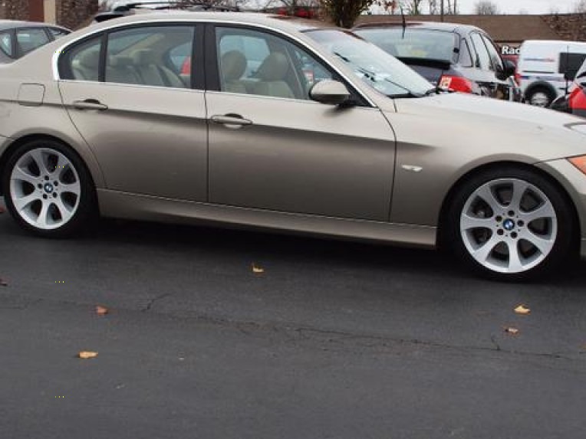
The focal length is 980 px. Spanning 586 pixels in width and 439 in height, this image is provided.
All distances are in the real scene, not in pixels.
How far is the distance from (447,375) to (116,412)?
4.67ft

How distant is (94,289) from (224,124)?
4.33ft

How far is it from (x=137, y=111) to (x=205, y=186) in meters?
0.67

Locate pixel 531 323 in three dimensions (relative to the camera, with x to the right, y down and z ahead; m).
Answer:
(1.22, 0.53, 5.03)

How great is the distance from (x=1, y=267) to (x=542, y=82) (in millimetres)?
21619

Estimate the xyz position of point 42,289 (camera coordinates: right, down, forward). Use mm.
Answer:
(-1402, 395, 5519)

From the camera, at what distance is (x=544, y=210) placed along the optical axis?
5.65 metres

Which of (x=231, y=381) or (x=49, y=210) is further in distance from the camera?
(x=49, y=210)

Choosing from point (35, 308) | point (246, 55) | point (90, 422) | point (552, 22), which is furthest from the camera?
point (552, 22)

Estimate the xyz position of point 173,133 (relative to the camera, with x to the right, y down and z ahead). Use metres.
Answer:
(-0.76, -0.54, 6.22)

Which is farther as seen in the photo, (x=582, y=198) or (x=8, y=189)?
(x=8, y=189)

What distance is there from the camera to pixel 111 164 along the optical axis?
6393 millimetres

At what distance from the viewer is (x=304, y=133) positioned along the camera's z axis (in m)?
5.93

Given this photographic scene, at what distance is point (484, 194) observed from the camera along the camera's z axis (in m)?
5.71

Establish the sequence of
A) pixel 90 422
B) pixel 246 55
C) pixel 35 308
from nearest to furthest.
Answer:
pixel 90 422 → pixel 35 308 → pixel 246 55

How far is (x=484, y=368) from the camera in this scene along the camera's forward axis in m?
4.35

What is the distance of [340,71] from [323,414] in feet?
9.04

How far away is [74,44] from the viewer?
6671 millimetres

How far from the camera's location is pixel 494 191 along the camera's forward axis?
5.73 meters

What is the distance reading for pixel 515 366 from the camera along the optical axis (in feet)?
14.4

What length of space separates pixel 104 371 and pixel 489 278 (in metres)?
2.54

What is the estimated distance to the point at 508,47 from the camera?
51.8 meters

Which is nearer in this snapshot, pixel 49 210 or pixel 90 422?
pixel 90 422
